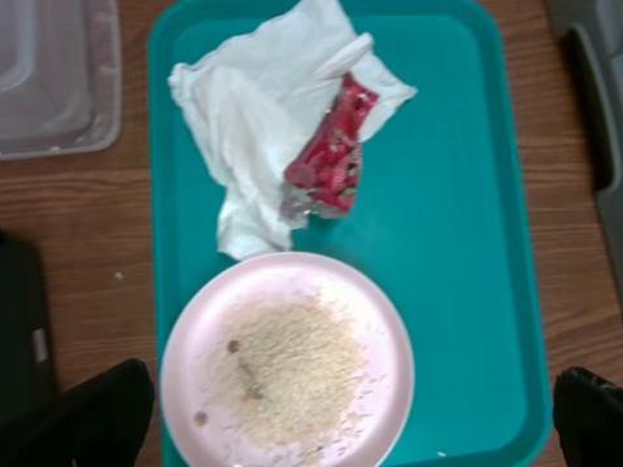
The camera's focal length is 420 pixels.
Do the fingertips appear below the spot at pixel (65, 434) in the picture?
No

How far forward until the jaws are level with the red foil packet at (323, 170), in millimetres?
233 millimetres

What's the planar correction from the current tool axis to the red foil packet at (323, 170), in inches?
Left by 0.9 inches; down by 0.9 inches

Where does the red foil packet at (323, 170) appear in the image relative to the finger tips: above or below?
Above

